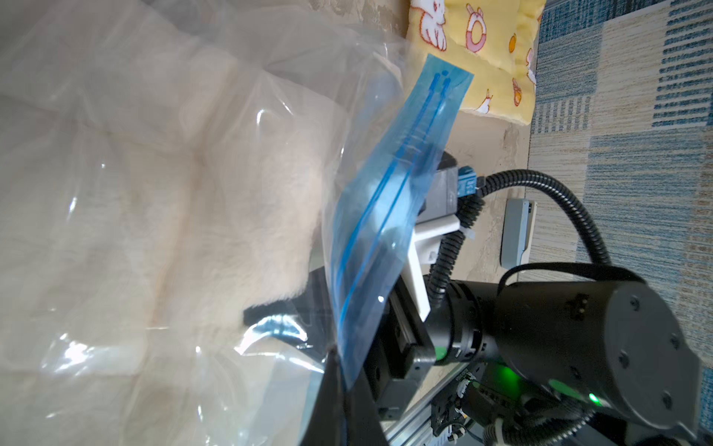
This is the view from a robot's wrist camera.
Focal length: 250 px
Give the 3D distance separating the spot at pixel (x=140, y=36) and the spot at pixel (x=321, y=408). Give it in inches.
8.5 inches.
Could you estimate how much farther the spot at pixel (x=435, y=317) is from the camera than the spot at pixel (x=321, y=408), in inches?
4.0 inches.
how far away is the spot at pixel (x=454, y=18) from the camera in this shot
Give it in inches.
12.6 inches.
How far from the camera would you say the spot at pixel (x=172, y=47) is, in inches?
6.5 inches.
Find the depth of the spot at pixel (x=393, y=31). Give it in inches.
11.2 inches.
